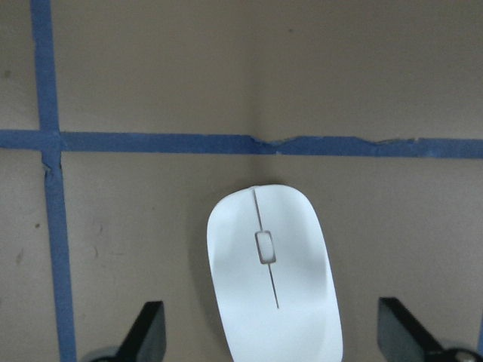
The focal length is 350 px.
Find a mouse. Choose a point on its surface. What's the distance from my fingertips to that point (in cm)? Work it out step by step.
Where the fingertips would meet: at (269, 309), depth: about 16.0 cm
Mouse: at (270, 271), depth: about 16.6 cm
Forward = object depth - fingertip depth = 16.6 - 16.0 = 0.6 cm
Right of the fingertips: about 0.1 cm
Down from the fingertips: about -1.6 cm
Total distance = sqrt(forward^2 + right^2 + down^2) = sqrt(0.6^2 + 0.1^2 + (-1.6)^2) = 1.7 cm
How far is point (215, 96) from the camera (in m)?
0.175
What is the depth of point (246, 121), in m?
0.176
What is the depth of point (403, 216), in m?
0.184
